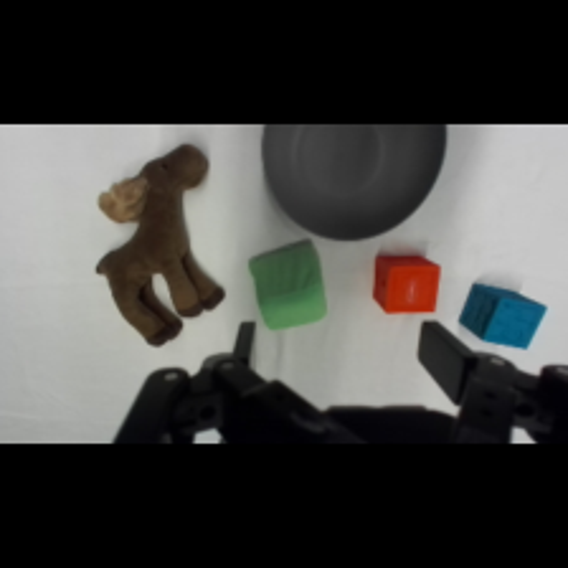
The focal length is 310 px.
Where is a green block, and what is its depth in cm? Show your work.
Position in the image: (290, 285)
Edge pixels: (280, 249), (299, 325)
Size in pixels = sqrt((299 - 280)**2 + (325 - 249)**2) = 78 px
True size ~ 9.4 cm
Depth = focal length * true size / size in pixels = 310 * 9.4 / 78 = 37.4 cm
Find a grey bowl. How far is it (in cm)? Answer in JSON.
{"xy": [356, 178], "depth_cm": 34.6}
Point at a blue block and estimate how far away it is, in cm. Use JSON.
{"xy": [503, 315], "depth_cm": 34.6}
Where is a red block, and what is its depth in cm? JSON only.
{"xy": [406, 282], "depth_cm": 33.6}
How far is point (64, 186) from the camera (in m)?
0.36
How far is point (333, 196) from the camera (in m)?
0.35
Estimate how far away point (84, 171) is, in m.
0.35
